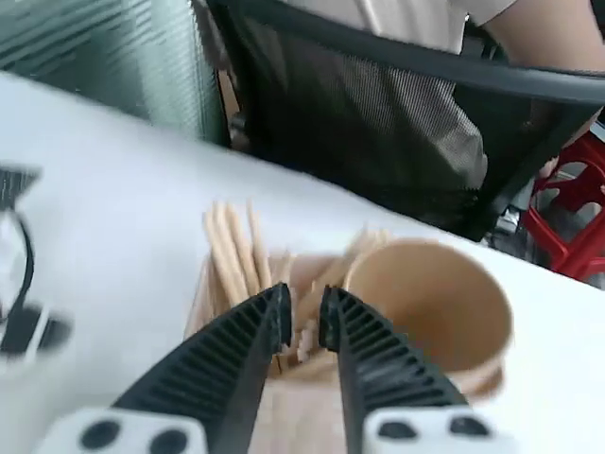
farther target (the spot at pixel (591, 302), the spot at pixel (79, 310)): The spot at pixel (591, 302)
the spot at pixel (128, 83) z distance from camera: 104 cm
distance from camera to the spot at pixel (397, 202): 65 cm
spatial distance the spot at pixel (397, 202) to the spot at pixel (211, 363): 58 cm
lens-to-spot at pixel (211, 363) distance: 10 cm
